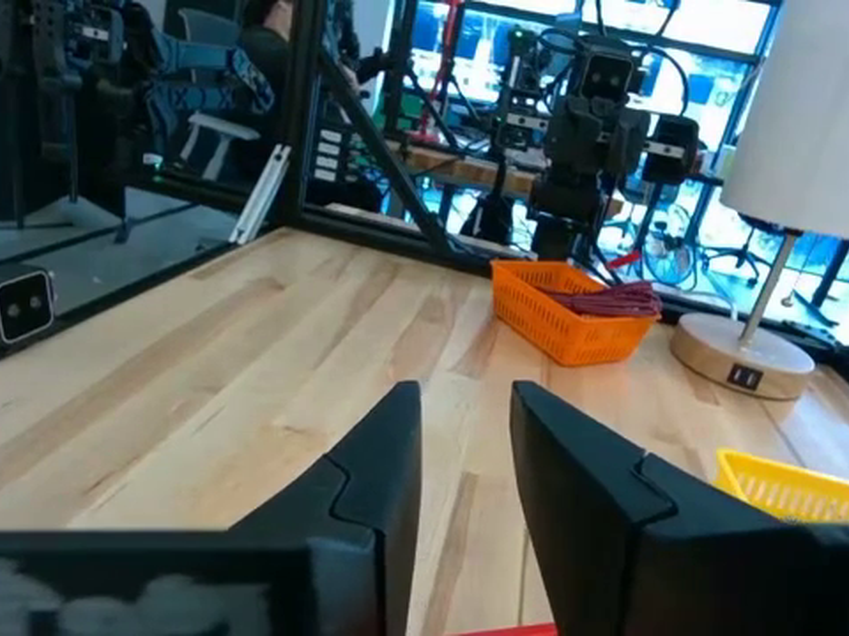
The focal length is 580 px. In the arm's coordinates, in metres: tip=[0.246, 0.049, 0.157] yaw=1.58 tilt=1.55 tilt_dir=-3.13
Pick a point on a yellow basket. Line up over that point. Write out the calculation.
Yellow basket: at (802, 495)
Going straight down, the gripper lands: below the image
Offset right in the image ≈ 0.239 m
Offset up in the image ≈ 0.185 m
Image right, in the arm's axes = (cos(yaw), sin(yaw)) = (cos(1.58), sin(1.58)) = (-0.009, 1.000)
Image up, in the arm's axes = (-sin(yaw), cos(yaw)) = (-1.000, -0.009)
Move = offset right · image right + offset up · image up = 0.239 · (-0.009, 1.000) + 0.185 · (-1.000, -0.009) = (-0.187, 0.237) m
Goal = tip + move = (0.246, 0.049) + (-0.187, 0.237) = (0.059, 0.286) m
Length of the move = √((-0.187)² + 0.237²) = 0.302 m
Lined up before moving (within 0.02 m)? 0.302 ≥ 0.02, so no
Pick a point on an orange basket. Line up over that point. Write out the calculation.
Orange basket: at (577, 338)
Going straight down, the gripper lands: below the image
Offset right in the image ≈ 0.153 m
Offset up in the image ≈ 0.395 m
Image right, in the arm's axes = (cos(yaw), sin(yaw)) = (cos(1.58), sin(1.58)) = (-0.009, 1.000)
Image up, in the arm's axes = (-sin(yaw), cos(yaw)) = (-1.000, -0.009)
Move = offset right · image right + offset up · image up = 0.153 · (-0.009, 1.000) + 0.395 · (-1.000, -0.009) = (-0.396, 0.149) m
Goal = tip + move = (0.246, 0.049) + (-0.396, 0.149) = (-0.150, 0.198) m
Length of the move = √((-0.396)² + 0.149²) = 0.423 m
Lined up before moving (within 0.02 m)? 0.423 ≥ 0.02, so no
